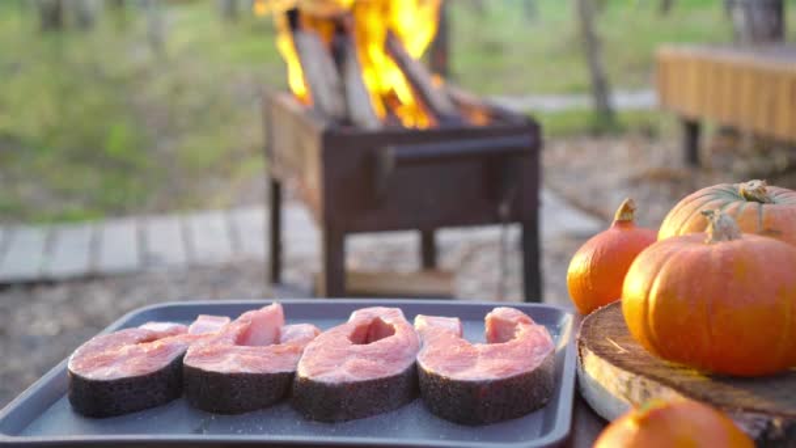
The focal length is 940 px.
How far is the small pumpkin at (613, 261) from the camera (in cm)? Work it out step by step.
Edge pixels: (654, 230), (577, 312)
Actual size ≈ 19.5 cm
Apparent size = sqrt((654 - 577)^2 + (312 - 230)^2) = 112 px
Depth = focal length * actual size / apparent size = 940 * 19.5 / 112 = 163.7 cm
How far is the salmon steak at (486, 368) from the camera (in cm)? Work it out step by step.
Edge pixels: (416, 363), (555, 363)
Actual size ≈ 18.6 cm
Apparent size = 555 - 416 = 139 px
Depth = focal length * actual size / apparent size = 940 * 18.6 / 139 = 125.8 cm
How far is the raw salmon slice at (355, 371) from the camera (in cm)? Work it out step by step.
Edge pixels: (294, 378), (416, 378)
Actual size ≈ 16.6 cm
Apparent size = 416 - 294 = 122 px
Depth = focal length * actual size / apparent size = 940 * 16.6 / 122 = 127.9 cm
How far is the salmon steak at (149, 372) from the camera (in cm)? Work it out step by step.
Edge pixels: (67, 363), (230, 320)
Actual size ≈ 23.6 cm
Apparent size = sqrt((230 - 67)^2 + (363 - 320)^2) = 169 px
Depth = focal length * actual size / apparent size = 940 * 23.6 / 169 = 131.3 cm
